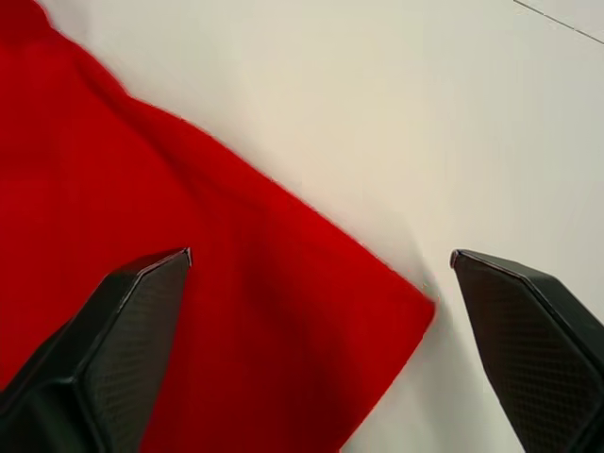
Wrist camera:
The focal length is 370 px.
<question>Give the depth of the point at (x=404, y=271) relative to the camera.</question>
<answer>10.8 centimetres.</answer>
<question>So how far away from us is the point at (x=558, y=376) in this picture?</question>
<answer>6.1 centimetres.</answer>
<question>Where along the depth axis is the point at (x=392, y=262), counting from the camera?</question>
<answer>11.1 centimetres.</answer>
